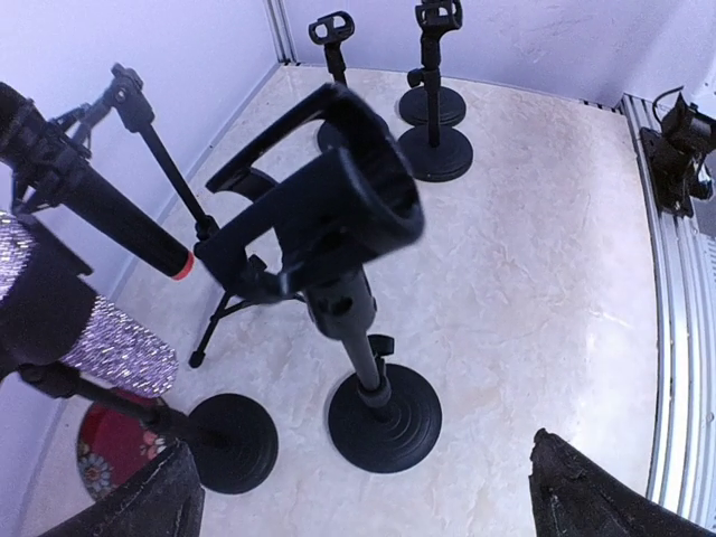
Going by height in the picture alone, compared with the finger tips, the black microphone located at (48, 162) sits higher.
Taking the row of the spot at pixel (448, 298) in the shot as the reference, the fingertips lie below it.
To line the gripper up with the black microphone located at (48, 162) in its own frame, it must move 64 millimetres up.
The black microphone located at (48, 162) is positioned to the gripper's left.
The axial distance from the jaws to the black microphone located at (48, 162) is 143 millimetres.
